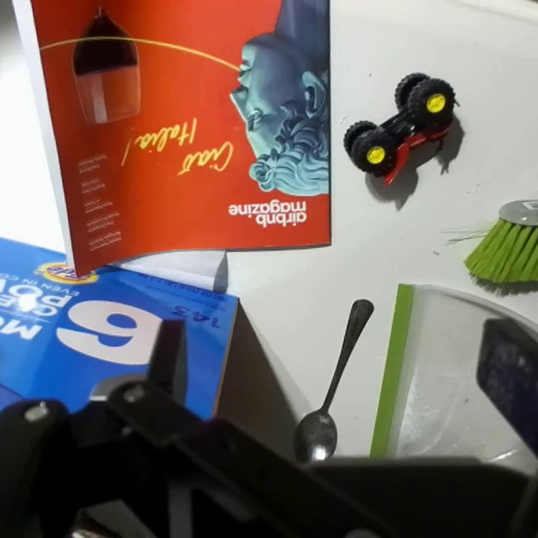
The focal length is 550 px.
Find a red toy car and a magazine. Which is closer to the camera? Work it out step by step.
Red toy car: at (380, 144), depth: about 39.6 cm
Magazine: at (181, 92), depth: about 43.7 cm
Compare the depths: 39.6 < 43.7
Answer: red toy car
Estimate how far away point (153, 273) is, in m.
0.486
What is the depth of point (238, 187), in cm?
46.2
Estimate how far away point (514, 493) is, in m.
0.089
